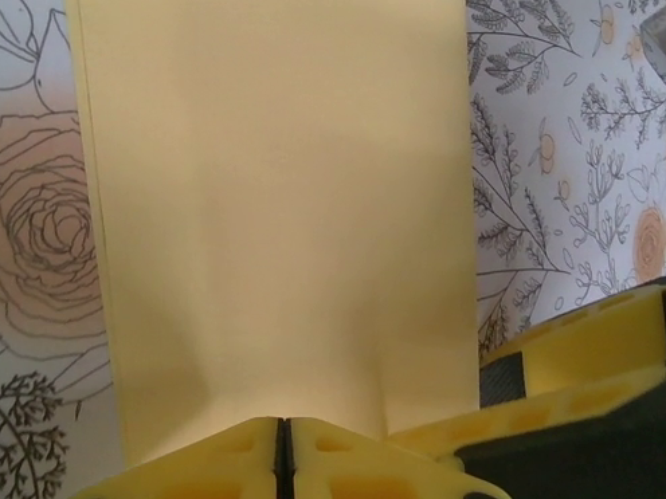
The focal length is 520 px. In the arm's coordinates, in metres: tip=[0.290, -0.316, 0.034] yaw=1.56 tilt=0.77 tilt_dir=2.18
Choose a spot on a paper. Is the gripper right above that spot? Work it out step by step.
Paper: pixel (270, 196)
Spot straight below the gripper: (230, 415)
Gap right in the picture ≈ 0.010 m
Gap up in the picture ≈ 0.045 m
Picture right, in the arm's axes = (cos(yaw), sin(yaw)) = (cos(1.56), sin(1.56)) = (0.011, 1.000)
Picture up, in the arm's axes = (-sin(yaw), cos(yaw)) = (-1.000, 0.011)
Move = gap right * picture right + gap up * picture up = 0.010 * (0.011, 1.000) + 0.045 * (-1.000, 0.011) = (-0.045, 0.010) m
New position = tip + move = (0.290, -0.316) + (-0.045, 0.010) = (0.245, -0.306) m
Distance to move = sqrt((-0.045)^2 + 0.010^2) = 0.046 m
Lined up (within 0.02 m)? 0.046 >= 0.02, so no
